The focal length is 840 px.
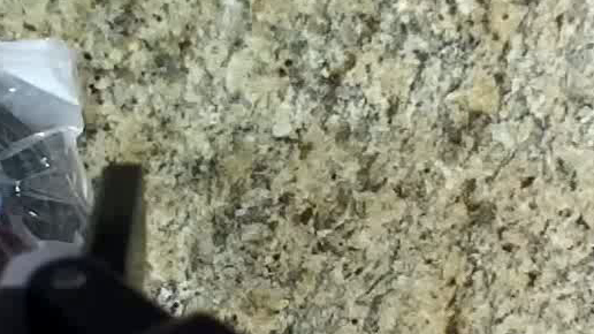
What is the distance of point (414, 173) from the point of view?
0.447 m

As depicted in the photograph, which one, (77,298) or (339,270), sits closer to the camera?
(77,298)

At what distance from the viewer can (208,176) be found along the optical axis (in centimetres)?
42.1

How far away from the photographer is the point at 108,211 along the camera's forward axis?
134 mm

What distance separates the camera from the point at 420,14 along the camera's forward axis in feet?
1.319

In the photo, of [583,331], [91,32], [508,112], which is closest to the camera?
[91,32]

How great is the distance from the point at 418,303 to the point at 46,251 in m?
0.217

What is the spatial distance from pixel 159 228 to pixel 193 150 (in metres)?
0.047

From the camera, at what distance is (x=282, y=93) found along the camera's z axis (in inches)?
16.02

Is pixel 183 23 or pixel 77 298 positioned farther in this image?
pixel 183 23

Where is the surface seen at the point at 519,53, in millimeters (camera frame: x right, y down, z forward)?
(109, -56, 426)

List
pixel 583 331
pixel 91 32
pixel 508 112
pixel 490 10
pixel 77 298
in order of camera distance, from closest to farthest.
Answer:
pixel 77 298 < pixel 91 32 < pixel 490 10 < pixel 508 112 < pixel 583 331

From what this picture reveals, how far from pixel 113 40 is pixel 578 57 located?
0.231m

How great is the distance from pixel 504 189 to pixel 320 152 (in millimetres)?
107

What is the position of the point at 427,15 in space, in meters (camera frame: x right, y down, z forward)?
(0.061, -0.072, 0.404)

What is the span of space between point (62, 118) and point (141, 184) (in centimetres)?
23.7

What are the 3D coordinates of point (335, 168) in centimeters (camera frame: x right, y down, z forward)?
(1.9, 0.1, 43.5)

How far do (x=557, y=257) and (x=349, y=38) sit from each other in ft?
0.627

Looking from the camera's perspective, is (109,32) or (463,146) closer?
(109,32)

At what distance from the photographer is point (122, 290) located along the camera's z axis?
11.2 centimetres

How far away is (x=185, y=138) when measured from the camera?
1.335 feet

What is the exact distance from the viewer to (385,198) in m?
0.451

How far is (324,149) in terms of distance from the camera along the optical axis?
428 mm
